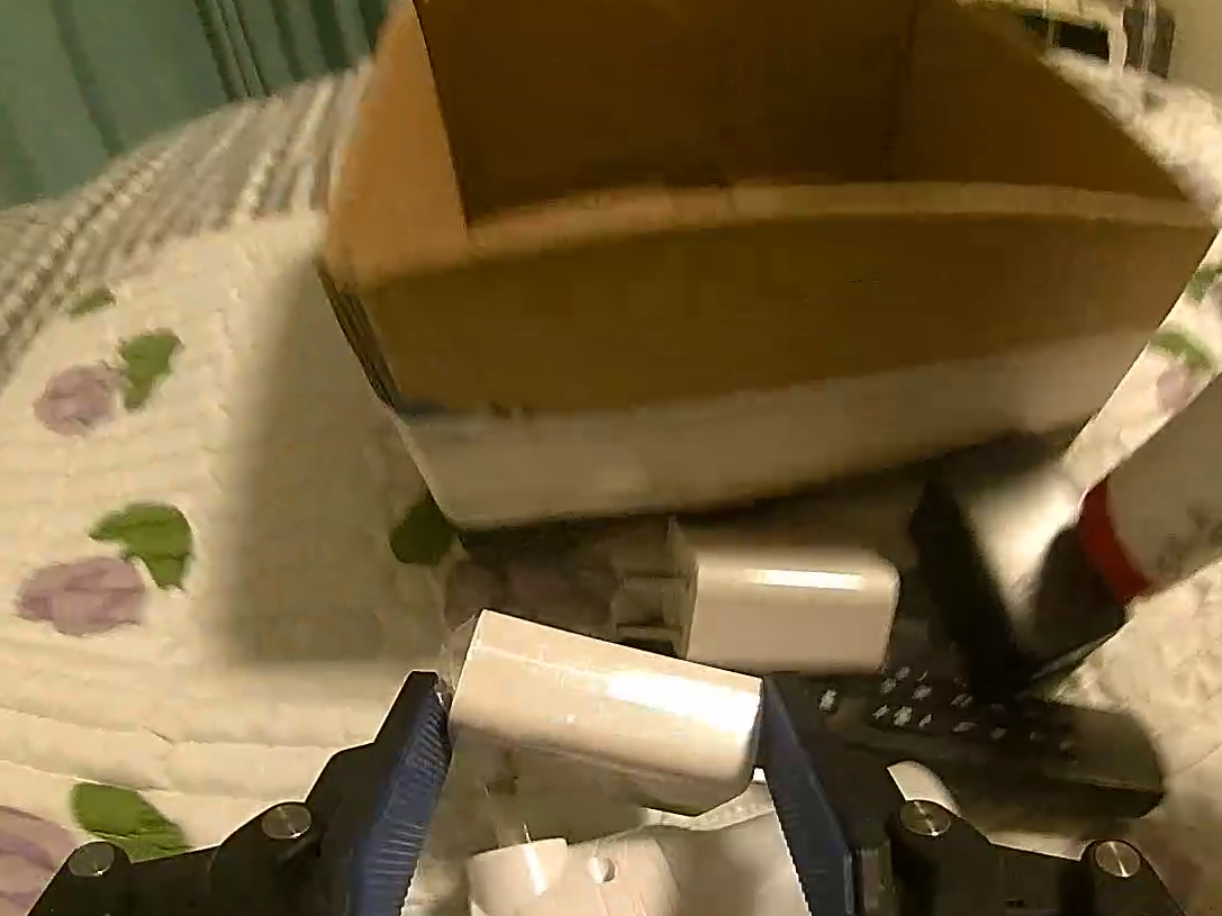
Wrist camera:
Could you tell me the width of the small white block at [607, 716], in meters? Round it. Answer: About 0.02m
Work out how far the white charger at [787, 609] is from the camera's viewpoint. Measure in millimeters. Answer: About 151mm
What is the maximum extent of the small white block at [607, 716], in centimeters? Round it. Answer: About 5cm
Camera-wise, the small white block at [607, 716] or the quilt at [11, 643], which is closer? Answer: The small white block
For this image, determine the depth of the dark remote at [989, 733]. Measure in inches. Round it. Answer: About 5in
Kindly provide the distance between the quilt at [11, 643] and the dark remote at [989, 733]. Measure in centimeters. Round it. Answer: About 26cm
